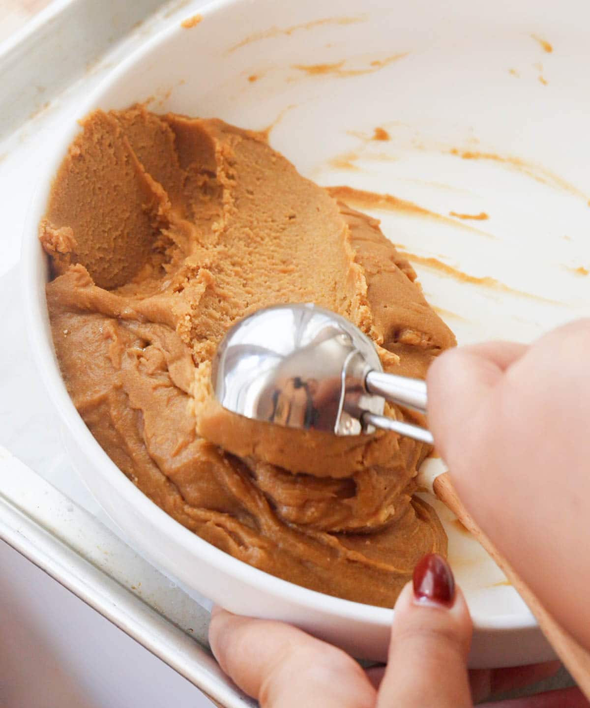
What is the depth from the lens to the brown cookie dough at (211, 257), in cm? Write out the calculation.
Opposite edges: (37, 234), (443, 530)
Real size parallel to the image plane ≈ 15.1 cm
Size in pixels = √((443 - 37)² + (530 - 234)²) = 502 px
Focal length ≈ 1340 px
Depth = focal length · real size / size in pixels = 1340 · 15.1 / 502 = 40.3 cm
